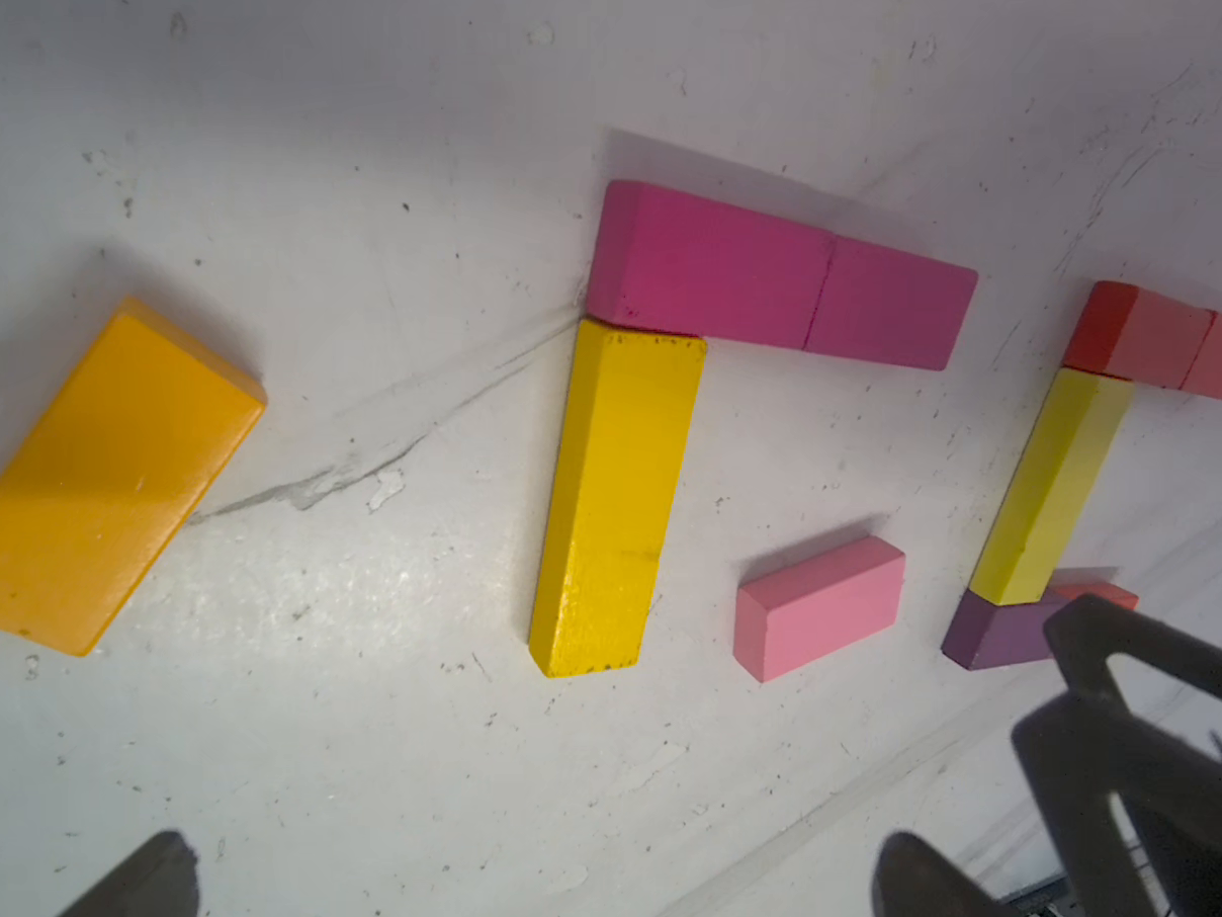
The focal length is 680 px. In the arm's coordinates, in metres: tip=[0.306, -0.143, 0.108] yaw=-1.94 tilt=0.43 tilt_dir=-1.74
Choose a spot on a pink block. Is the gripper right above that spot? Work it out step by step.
Pink block: pixel (817, 605)
Going straight down, the gripper lands at: (398, 574)
Gap right in the image ≈ 0.133 m
Gap up in the image ≈ -0.037 m
Image right, in the arm's axes = (cos(yaw), sin(yaw)) = (cos(-1.94), sin(-1.94)) = (-0.361, -0.933)
Image up, in the arm's axes = (-sin(yaw), cos(yaw)) = (0.933, -0.361)
Move = gap right × image right + gap up × image up = 0.133 × (-0.361, -0.933) + (-0.037) × (0.933, -0.361) = (-0.083, -0.111) m
New position = tip + move = (0.306, -0.143) + (-0.083, -0.111) = (0.223, -0.254) m
Distance to move = √((-0.083)² + (-0.111)²) = 0.139 m
Lined up (within 0.02 m)? 0.139 ≥ 0.02, so no
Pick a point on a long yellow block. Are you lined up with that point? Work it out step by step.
Long yellow block: pixel (1080, 415)
Going straight down, the gripper lands at: (398, 574)
Gap right in the image ≈ 0.248 m
Gap up in the image ≈ 0.010 m
Image right, in the arm's axes = (cos(yaw), sin(yaw)) = (cos(-1.94), sin(-1.94)) = (-0.361, -0.933)
Image up, in the arm's axes = (-sin(yaw), cos(yaw)) = (0.933, -0.361)
Move = gap right × image right + gap up × image up = 0.248 × (-0.361, -0.933) + 0.010 × (0.933, -0.361) = (-0.080, -0.235) m
New position = tip + move = (0.306, -0.143) + (-0.080, -0.235) = (0.226, -0.378) m
Distance to move = √((-0.080)² + (-0.235)²) = 0.248 m
Lined up (within 0.02 m)? 0.248 ≥ 0.02, so no
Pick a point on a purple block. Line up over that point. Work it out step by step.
Purple block: pixel (993, 635)
Going straight down, the gripper lands at: (398, 574)
Gap right in the image ≈ 0.235 m
Gap up in the image ≈ -0.075 m
Image right, in the arm's axes = (cos(yaw), sin(yaw)) = (cos(-1.94), sin(-1.94)) = (-0.361, -0.933)
Image up, in the arm's axes = (-sin(yaw), cos(yaw)) = (0.933, -0.361)
Move = gap right × image right + gap up × image up = 0.235 × (-0.361, -0.933) + (-0.075) × (0.933, -0.361) = (-0.155, -0.192) m
New position = tip + move = (0.306, -0.143) + (-0.155, -0.192) = (0.151, -0.335) m
Distance to move = √((-0.155)² + (-0.192)²) = 0.247 m
Lined up before the move (within 0.02 m)? 0.247 ≥ 0.02, so no
